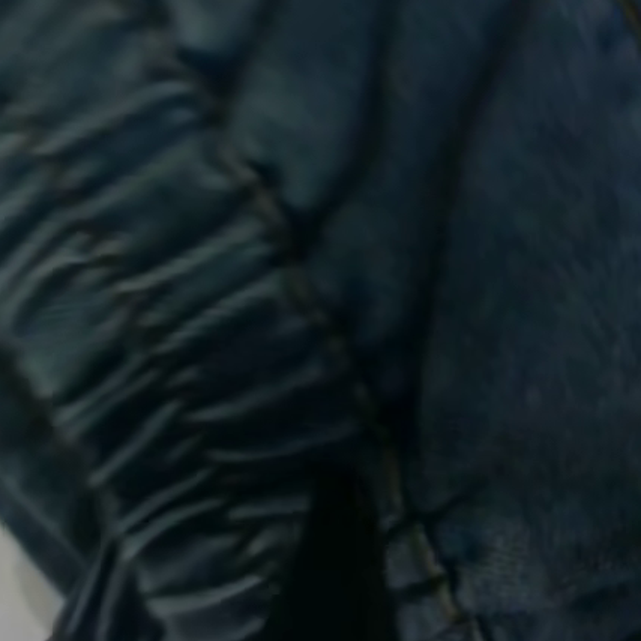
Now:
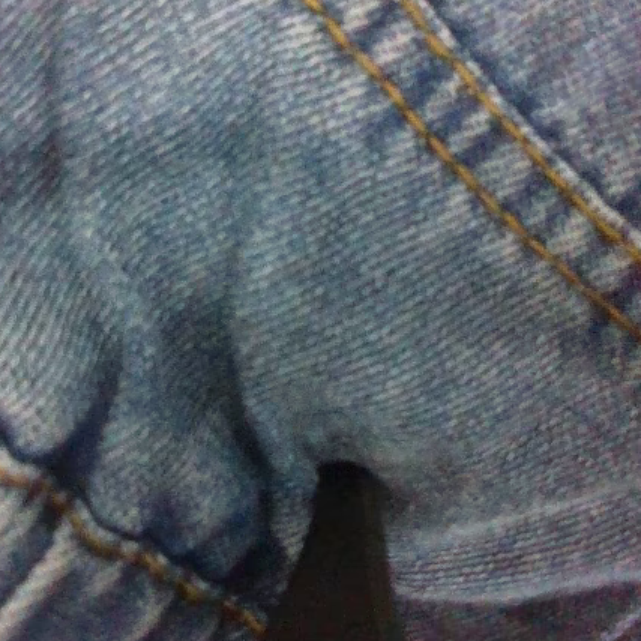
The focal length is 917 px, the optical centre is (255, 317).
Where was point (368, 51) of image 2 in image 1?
out of view
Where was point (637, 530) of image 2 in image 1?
out of view
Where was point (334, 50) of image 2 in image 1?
out of view
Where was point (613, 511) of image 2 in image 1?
out of view
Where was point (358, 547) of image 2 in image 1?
on the gripper
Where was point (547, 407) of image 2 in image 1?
out of view
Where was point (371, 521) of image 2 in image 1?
on the gripper
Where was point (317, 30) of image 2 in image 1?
out of view
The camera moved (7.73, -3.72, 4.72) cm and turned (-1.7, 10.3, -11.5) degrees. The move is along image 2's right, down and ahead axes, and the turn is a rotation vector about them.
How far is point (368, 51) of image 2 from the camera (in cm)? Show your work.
Same point in image 1: out of view, so can't triangulate
Estimated depth ≈ 11.5 cm
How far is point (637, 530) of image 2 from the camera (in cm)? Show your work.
Same point in image 1: out of view, so can't triangulate
Estimated depth ≈ 12.4 cm
